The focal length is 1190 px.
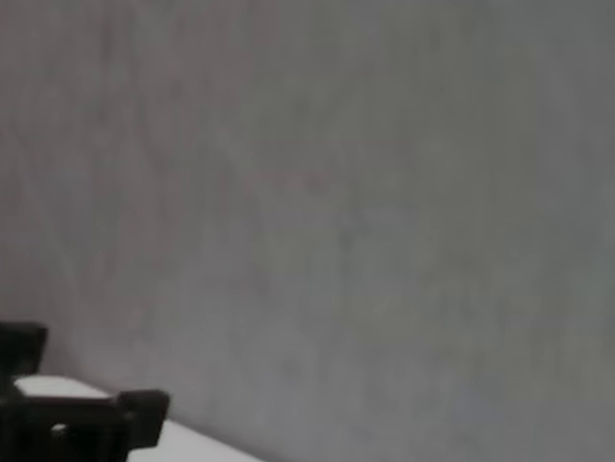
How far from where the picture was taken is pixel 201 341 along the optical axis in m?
0.844

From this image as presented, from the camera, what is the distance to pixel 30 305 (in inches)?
38.84

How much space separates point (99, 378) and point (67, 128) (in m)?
0.193

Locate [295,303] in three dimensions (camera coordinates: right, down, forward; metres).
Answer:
(-0.008, 0.047, 0.774)

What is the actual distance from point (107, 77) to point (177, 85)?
78 millimetres

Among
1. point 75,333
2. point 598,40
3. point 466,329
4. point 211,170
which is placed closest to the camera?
point 598,40

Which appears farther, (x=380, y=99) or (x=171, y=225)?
(x=171, y=225)

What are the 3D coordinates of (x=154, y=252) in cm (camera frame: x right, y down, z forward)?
(-11.0, 1.6, 86.9)

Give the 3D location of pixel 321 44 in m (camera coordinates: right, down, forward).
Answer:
(0.009, -0.115, 0.735)

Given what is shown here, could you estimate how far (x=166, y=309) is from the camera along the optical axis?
86.6 centimetres

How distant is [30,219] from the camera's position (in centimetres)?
97.1

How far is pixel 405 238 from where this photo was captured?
0.705 metres

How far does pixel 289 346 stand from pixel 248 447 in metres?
0.088

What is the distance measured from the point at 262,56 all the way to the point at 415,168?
14.2 cm

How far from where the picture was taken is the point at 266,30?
766mm

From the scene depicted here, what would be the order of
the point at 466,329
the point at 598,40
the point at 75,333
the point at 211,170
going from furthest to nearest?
the point at 75,333
the point at 211,170
the point at 466,329
the point at 598,40

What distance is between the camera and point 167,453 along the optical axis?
0.812 metres

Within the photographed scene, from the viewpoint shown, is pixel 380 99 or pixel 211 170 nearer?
pixel 380 99

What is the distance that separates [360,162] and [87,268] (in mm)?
294

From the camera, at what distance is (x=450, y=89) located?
0.671 meters

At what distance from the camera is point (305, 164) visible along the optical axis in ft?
2.476

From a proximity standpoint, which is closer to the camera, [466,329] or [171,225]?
[466,329]

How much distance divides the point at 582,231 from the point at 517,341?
0.076 m
